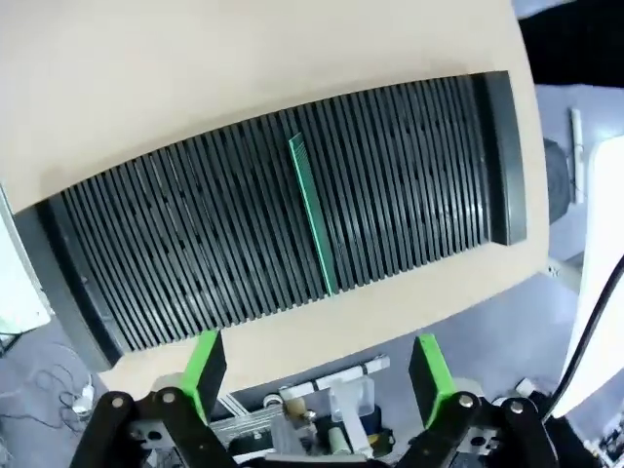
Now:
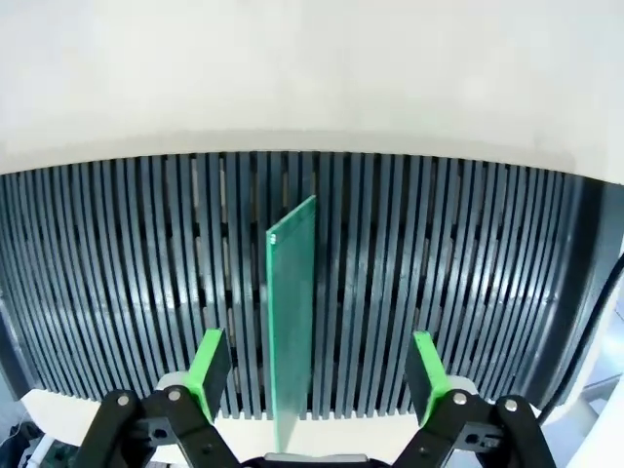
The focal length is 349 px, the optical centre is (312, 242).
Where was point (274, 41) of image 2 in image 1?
[248, 48]
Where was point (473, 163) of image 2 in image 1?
[389, 88]
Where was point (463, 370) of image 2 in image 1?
[434, 226]
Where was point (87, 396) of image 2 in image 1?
[171, 339]
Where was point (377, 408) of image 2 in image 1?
[386, 272]
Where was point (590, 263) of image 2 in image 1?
[495, 128]
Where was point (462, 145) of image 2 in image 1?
[382, 79]
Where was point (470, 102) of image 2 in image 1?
[380, 52]
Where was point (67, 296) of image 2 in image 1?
[147, 255]
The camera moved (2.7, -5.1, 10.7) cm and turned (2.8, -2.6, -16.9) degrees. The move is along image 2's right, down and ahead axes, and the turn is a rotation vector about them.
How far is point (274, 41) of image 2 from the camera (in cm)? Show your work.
Same point in image 1: (248, 48)
Lens distortion: too large to triangulate
Depth ≈ 17.2 cm
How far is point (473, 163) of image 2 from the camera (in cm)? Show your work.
Same point in image 1: (389, 88)
Lens distortion: too large to triangulate
Depth ≈ 17.9 cm
